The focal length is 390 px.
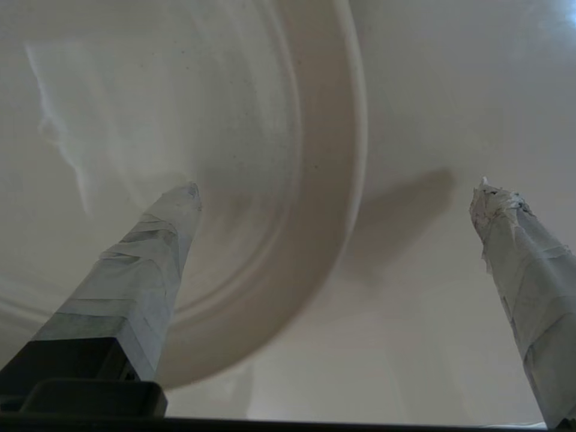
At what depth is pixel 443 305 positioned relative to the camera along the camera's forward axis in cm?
15.0

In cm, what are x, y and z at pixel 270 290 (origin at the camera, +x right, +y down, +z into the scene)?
(-0.6, 2.9, 15.1)

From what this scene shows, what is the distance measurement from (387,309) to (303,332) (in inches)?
1.41

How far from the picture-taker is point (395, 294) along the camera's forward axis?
149 millimetres

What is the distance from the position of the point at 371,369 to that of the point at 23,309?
0.147m

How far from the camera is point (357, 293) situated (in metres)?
0.150

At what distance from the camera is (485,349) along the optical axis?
0.157 m

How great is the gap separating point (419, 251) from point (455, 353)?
0.053 m

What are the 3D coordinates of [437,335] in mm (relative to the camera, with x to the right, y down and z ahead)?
(62, 49, 155)

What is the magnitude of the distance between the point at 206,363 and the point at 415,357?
87 millimetres

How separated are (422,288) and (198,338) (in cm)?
9.2

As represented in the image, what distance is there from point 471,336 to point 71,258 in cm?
16.6

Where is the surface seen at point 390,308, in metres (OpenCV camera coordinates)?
(0.042, 0.037, 0.152)

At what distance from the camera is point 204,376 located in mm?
153

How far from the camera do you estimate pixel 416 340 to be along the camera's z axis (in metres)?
0.157

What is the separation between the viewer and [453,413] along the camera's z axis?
175 millimetres

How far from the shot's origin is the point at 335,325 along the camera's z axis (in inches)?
6.14

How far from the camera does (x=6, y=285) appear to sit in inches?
6.26
